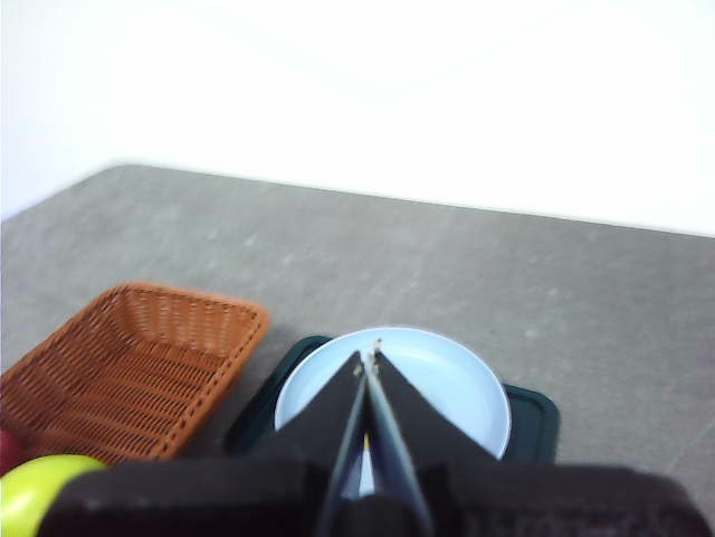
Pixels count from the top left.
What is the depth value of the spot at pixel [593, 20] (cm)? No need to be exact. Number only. 60
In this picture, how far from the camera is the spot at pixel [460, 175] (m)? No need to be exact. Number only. 0.78
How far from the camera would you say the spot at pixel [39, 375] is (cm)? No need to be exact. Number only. 46
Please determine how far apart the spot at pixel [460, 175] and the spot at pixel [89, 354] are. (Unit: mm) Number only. 550
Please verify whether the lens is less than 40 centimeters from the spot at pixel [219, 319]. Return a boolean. false
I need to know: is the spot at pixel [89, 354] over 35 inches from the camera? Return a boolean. false
